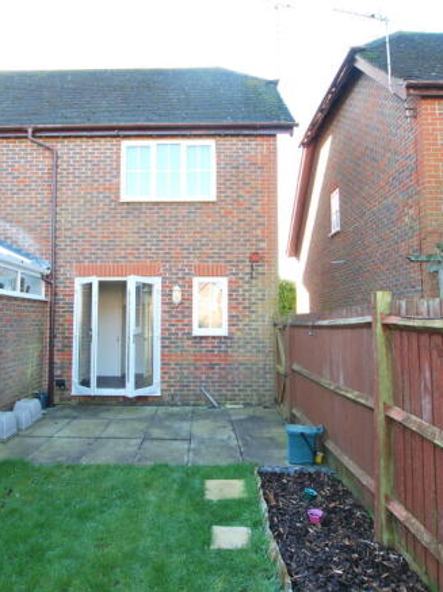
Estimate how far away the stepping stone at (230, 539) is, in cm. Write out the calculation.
Edge pixels: (210, 536), (250, 538)
Physical span ~ 29.9 cm
Apparent span = sqrt((250 - 210)**2 + (538 - 536)**2) = 40 px
Focal length ~ 370 px
Distance = focal length * physical span / apparent span = 370 * 29.9 / 40 = 276.6 cm
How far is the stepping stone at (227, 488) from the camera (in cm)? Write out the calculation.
Edge pixels: (204, 490), (246, 490)
Physical span ~ 39.3 cm
Apparent span = 246 - 204 = 42 px
Distance = focal length * physical span / apparent span = 370 * 39.3 / 42 = 346.2 cm
